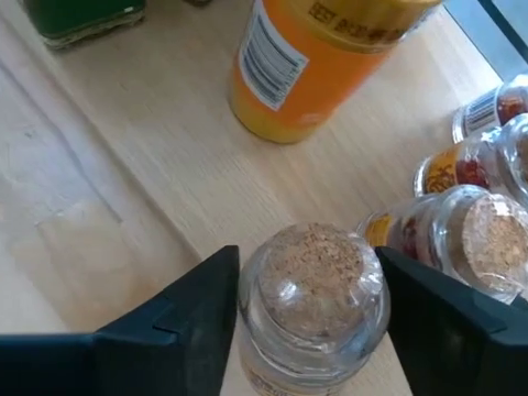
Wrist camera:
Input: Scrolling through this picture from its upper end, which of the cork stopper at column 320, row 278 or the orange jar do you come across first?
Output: the orange jar
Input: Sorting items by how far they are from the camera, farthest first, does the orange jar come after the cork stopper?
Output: no
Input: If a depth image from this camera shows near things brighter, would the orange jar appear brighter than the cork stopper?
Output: no
